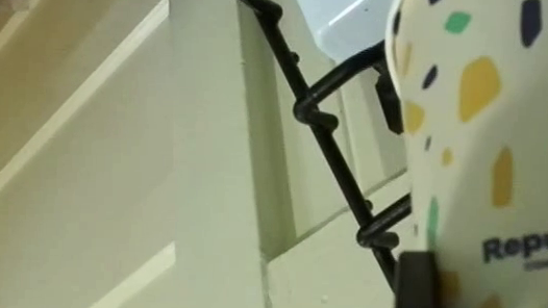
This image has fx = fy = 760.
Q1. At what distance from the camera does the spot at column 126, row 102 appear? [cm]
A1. 110.6

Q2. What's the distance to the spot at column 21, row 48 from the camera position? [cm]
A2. 159.3

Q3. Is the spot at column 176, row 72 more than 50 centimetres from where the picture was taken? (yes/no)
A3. yes

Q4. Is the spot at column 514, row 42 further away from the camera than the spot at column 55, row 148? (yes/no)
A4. no

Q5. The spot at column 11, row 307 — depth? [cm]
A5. 111.8

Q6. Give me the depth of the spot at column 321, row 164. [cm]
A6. 48.7

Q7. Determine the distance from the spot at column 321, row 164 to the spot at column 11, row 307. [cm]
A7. 76.6

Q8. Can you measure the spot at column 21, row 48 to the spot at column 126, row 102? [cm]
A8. 57.3

